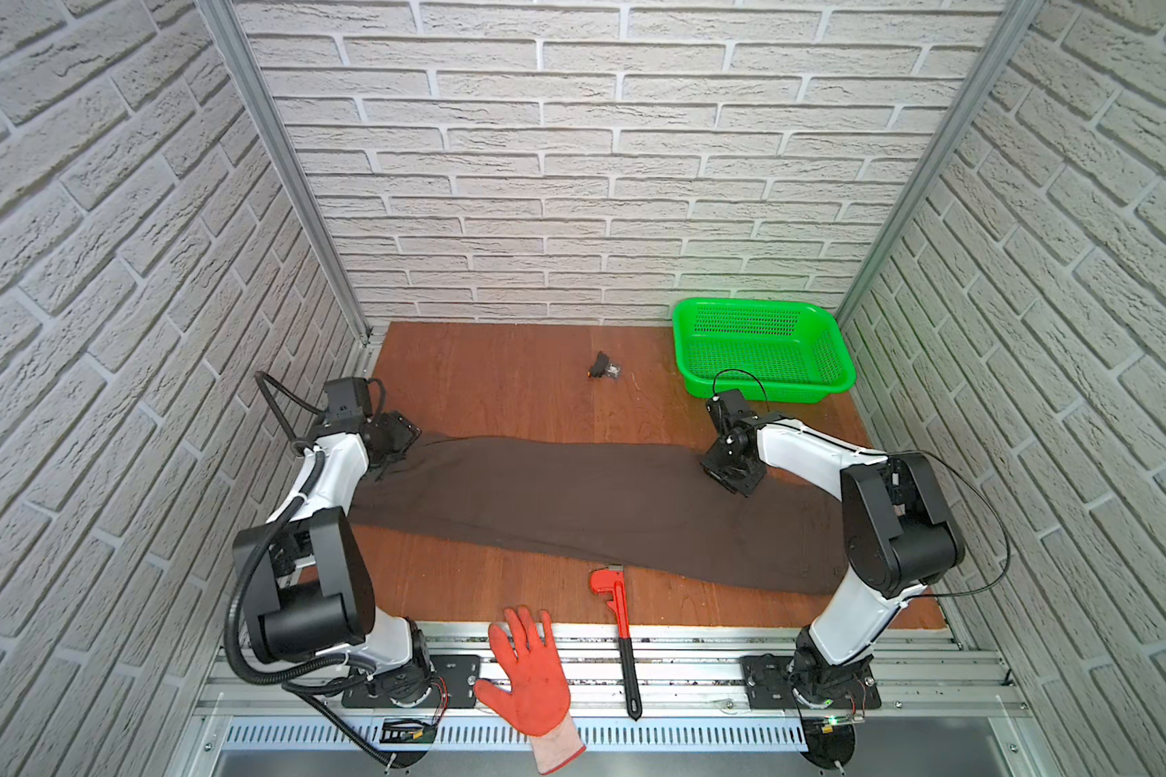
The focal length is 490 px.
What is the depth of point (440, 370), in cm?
115.7
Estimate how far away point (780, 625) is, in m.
0.817
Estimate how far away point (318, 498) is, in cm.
49.4
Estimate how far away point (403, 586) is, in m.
0.851
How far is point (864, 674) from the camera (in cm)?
69.2
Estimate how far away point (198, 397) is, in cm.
71.9
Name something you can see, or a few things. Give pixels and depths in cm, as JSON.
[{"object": "red pipe wrench", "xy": [608, 581], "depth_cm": 84.2}, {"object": "red work glove", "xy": [538, 704], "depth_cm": 72.6}, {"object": "small black metal object", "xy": [602, 367], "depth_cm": 115.5}]
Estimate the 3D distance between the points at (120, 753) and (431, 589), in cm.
40.4
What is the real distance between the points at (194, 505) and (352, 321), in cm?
61.1
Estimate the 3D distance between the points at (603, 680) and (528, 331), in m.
0.781
